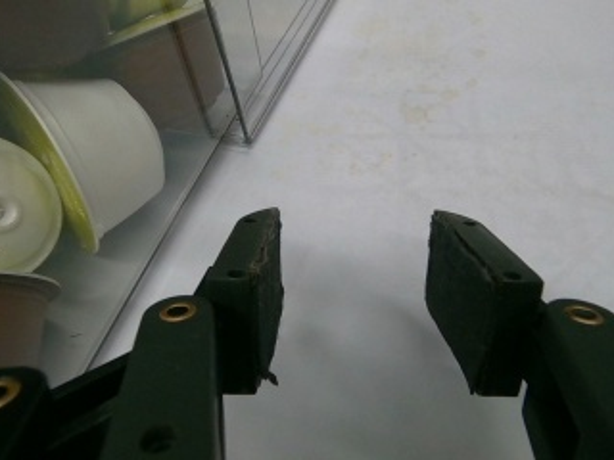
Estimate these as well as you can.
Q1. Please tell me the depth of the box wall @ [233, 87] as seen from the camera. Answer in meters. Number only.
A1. 0.141

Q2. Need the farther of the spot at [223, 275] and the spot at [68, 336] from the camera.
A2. spot at [68, 336]

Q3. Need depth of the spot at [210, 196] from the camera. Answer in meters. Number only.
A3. 0.152

